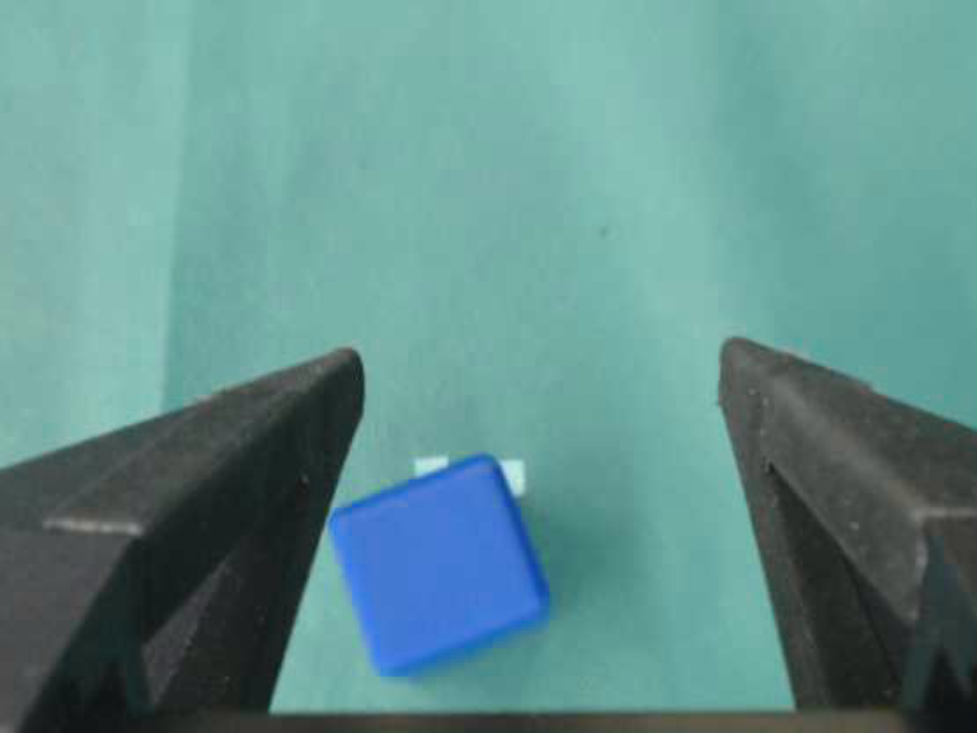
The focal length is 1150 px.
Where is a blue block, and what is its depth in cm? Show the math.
Location: (437, 557)
Endpoints: (352, 597), (525, 532)
Apparent size = sqrt((525 - 352)^2 + (597 - 532)^2) = 185 px
Real size: about 3.9 cm
Depth = focal length * real size / apparent size = 1150 * 3.9 / 185 = 24.2 cm
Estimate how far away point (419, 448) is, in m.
0.300
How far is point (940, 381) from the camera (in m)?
0.305
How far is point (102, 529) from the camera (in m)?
0.089
